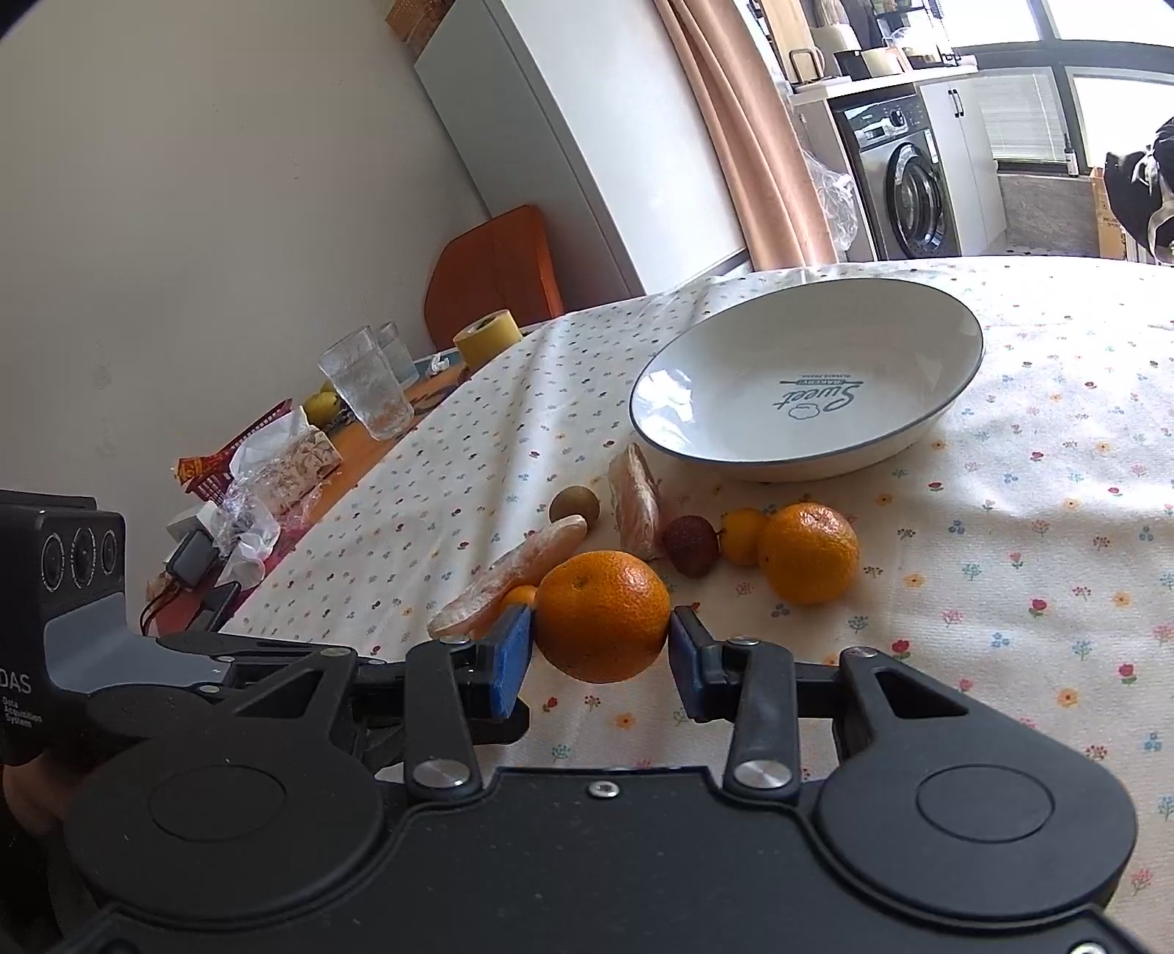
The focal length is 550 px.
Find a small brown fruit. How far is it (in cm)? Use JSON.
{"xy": [690, 541], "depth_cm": 23.1}
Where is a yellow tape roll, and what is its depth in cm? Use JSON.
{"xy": [478, 343], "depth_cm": 63.8}
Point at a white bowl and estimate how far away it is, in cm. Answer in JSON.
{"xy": [805, 382], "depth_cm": 31.7}
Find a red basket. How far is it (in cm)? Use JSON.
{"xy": [213, 485], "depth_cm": 67.8}
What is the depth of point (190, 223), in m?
0.971
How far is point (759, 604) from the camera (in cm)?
21.2
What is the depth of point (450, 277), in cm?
133.2
